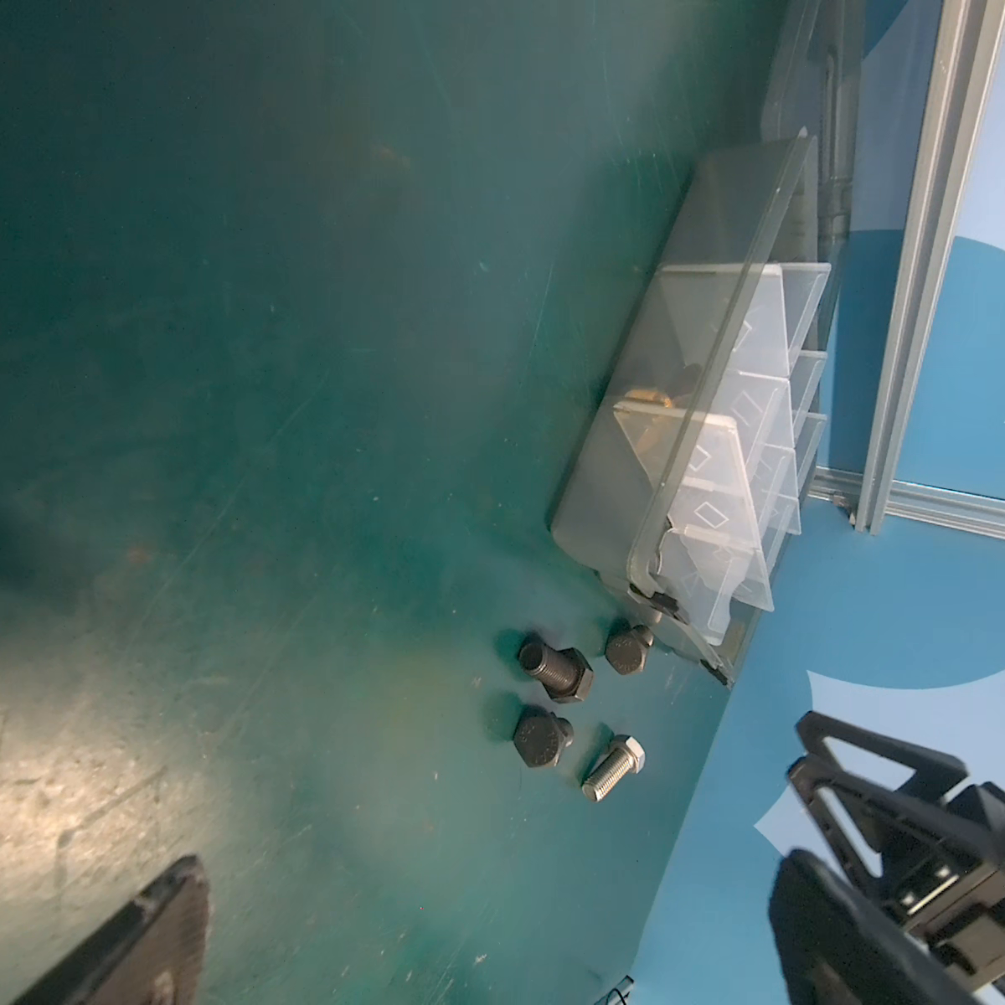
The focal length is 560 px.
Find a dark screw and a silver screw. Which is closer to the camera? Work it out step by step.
Dark screw: at (540, 730), depth ≈ 27.3 cm
Silver screw: at (624, 759), depth ≈ 38.4 cm
Comparison: 27.3 < 38.4
Closer to the camera: dark screw
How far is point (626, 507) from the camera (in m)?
0.226
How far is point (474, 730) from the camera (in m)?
0.244
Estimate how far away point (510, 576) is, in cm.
23.3
